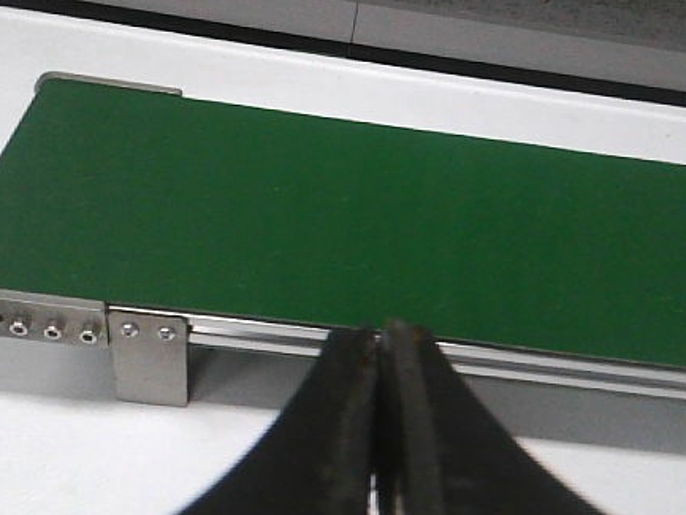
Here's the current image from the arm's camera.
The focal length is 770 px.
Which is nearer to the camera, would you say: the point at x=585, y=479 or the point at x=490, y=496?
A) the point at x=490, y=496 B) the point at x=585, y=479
A)
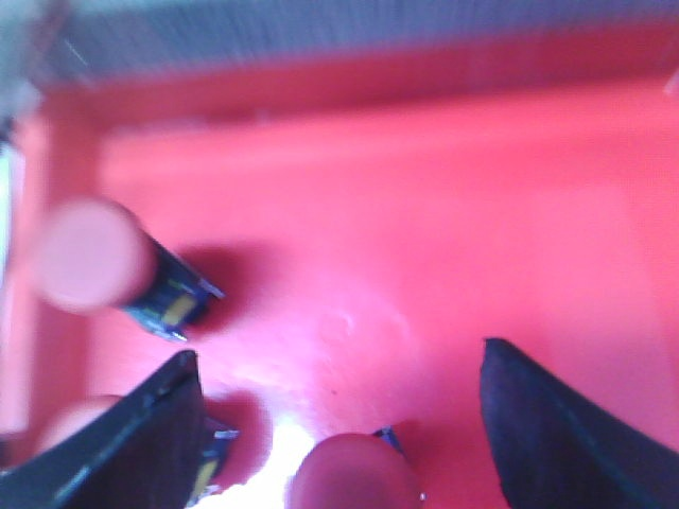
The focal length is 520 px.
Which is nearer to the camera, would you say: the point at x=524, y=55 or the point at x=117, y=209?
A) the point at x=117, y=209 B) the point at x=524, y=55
A)
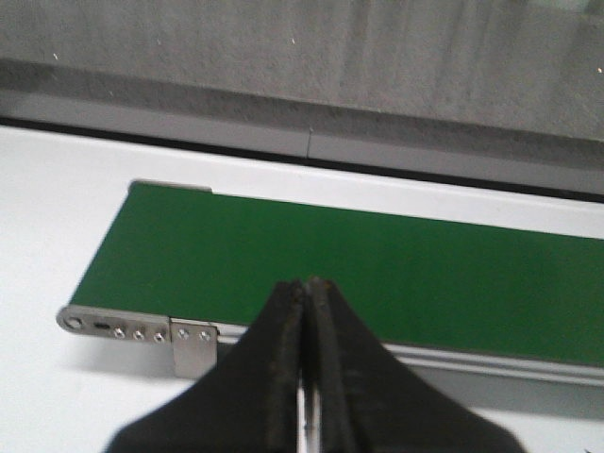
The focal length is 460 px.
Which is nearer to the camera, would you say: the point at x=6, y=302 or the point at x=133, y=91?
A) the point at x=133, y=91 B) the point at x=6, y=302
B)
